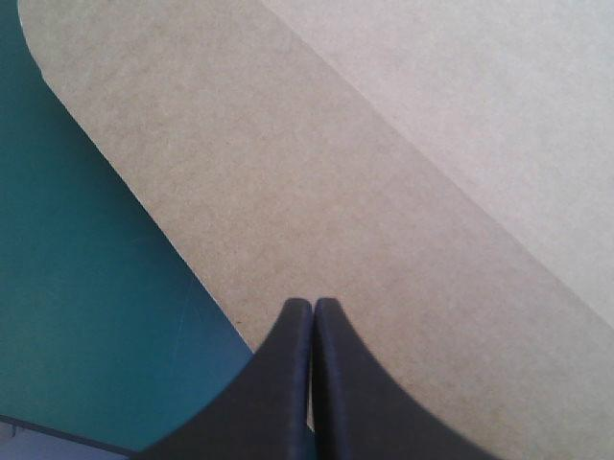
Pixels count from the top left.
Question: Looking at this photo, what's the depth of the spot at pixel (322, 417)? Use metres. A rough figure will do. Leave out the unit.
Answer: 0.09

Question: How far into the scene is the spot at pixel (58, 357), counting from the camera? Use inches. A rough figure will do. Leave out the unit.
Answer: 9

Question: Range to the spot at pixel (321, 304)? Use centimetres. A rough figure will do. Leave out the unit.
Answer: 11

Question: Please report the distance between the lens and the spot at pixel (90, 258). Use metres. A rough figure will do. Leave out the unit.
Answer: 0.24

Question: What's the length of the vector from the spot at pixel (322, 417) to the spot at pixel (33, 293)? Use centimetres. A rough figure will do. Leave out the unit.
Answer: 20

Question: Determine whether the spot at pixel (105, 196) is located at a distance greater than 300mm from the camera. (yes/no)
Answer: No.

